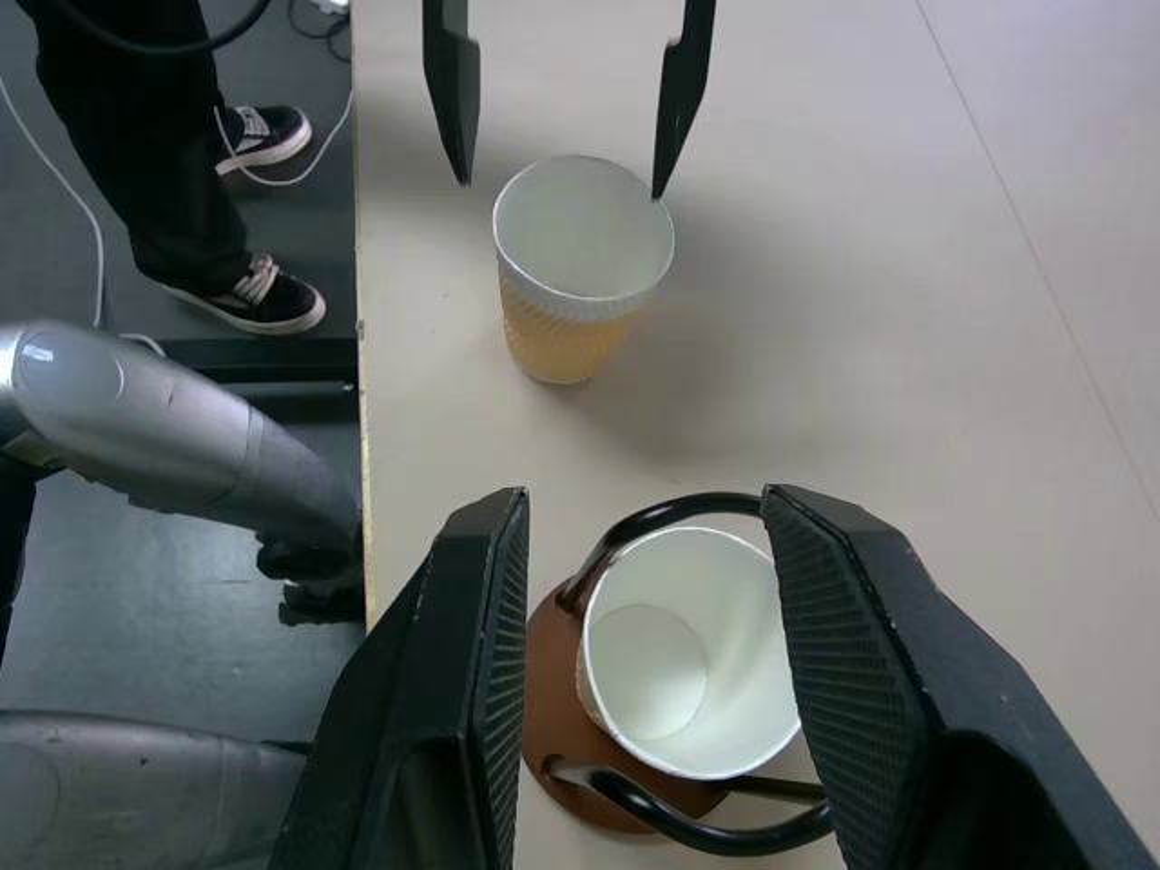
### How wide must the gripper open to fit around the paper cup seen at x=582, y=231, in centimetres?
6.9 cm.

### Length of the paper cup seen at x=582, y=231 (longest side), in centimetres?
9.8 cm.

### Need depth of the paper cup seen at x=582, y=231 from the camera. [centimetres]
31.9 cm.

